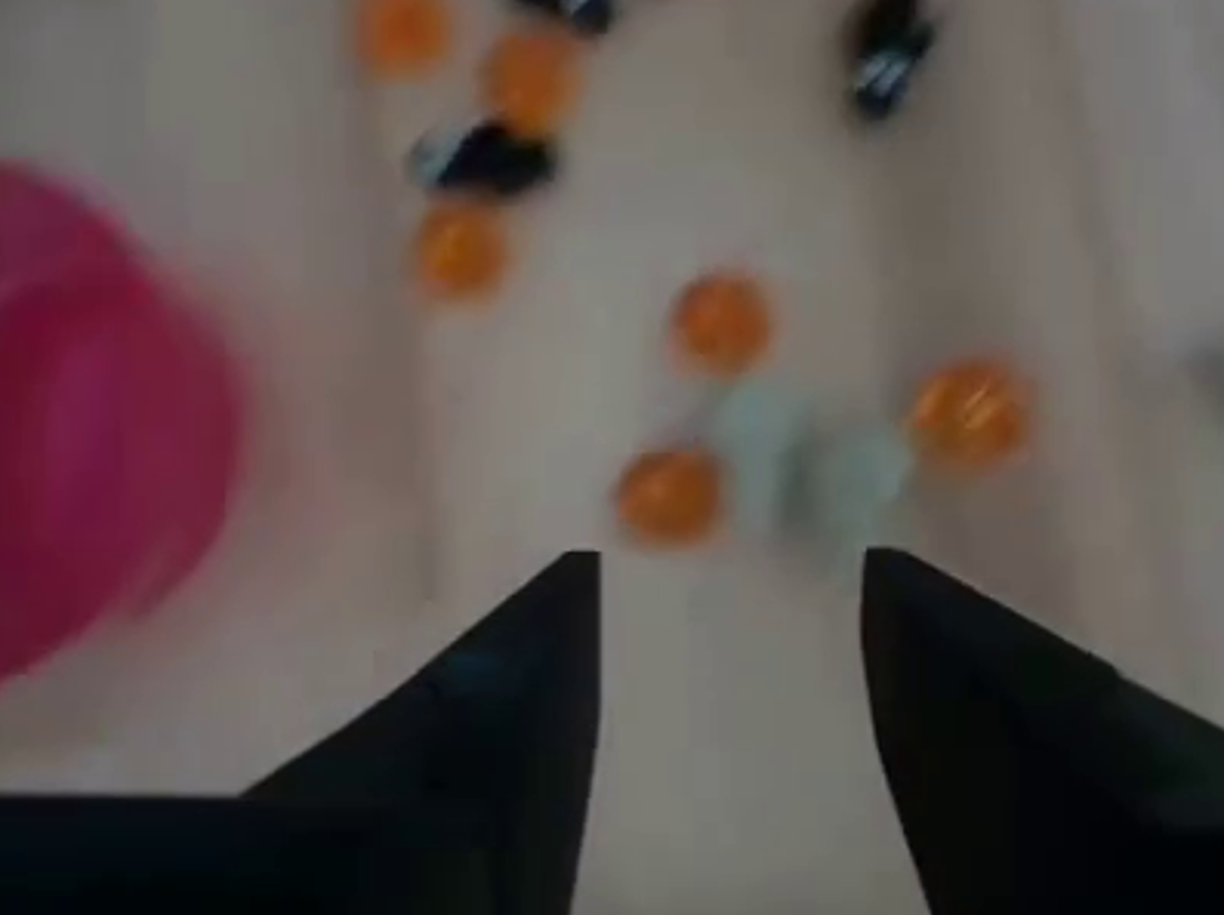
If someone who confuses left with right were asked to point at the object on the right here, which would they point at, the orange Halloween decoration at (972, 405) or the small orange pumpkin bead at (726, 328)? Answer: the small orange pumpkin bead
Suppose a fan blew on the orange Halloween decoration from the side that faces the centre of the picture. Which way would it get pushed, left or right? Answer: right
